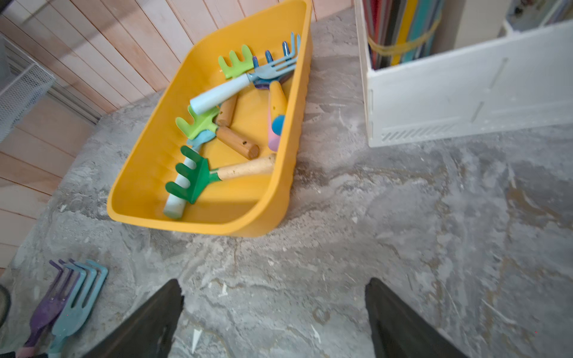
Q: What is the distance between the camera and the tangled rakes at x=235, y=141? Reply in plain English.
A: Looking through the camera, the tangled rakes at x=235, y=141 is about 28.7 cm away.
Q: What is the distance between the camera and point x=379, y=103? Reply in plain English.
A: Looking through the camera, point x=379, y=103 is about 17.6 cm away.
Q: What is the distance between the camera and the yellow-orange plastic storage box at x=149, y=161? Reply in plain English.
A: Looking through the camera, the yellow-orange plastic storage box at x=149, y=161 is about 30.1 cm away.
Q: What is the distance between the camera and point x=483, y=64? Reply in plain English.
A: Looking through the camera, point x=483, y=64 is about 13.9 cm away.
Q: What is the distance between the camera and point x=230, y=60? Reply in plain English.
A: Looking through the camera, point x=230, y=60 is about 40.6 cm away.
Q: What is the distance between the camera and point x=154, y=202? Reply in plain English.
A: Looking through the camera, point x=154, y=202 is about 29.8 cm away.
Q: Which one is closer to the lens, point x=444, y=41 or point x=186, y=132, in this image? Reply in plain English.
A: In this photo, of point x=444, y=41 and point x=186, y=132, the one closer to the camera is point x=444, y=41.
